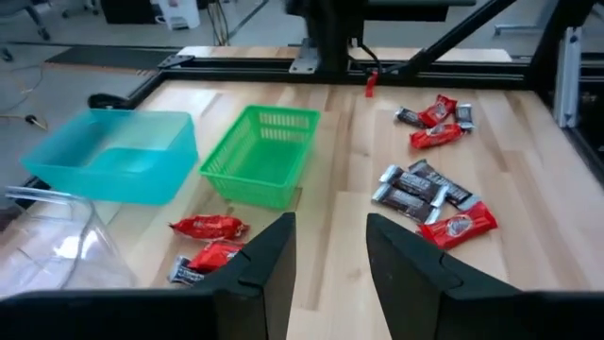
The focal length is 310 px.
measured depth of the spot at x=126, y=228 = 37.0 centimetres.
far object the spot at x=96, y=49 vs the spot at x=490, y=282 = The spot at x=96, y=49.
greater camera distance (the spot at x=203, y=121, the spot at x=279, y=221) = The spot at x=203, y=121.
